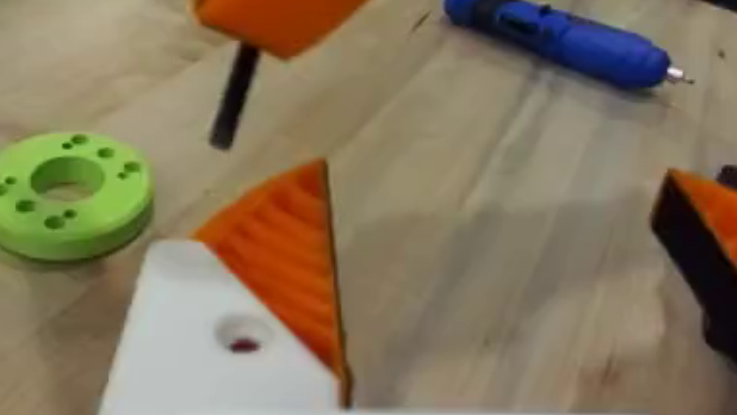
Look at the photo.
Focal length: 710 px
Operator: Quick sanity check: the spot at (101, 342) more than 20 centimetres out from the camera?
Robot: yes
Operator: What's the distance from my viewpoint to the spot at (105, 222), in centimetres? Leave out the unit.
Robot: 35.4
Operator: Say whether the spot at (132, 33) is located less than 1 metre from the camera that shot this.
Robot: yes
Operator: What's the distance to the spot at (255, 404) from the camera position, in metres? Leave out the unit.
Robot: 0.138
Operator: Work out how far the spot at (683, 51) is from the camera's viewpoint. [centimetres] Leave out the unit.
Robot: 72.8
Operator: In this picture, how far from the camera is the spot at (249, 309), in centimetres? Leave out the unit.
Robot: 16.2
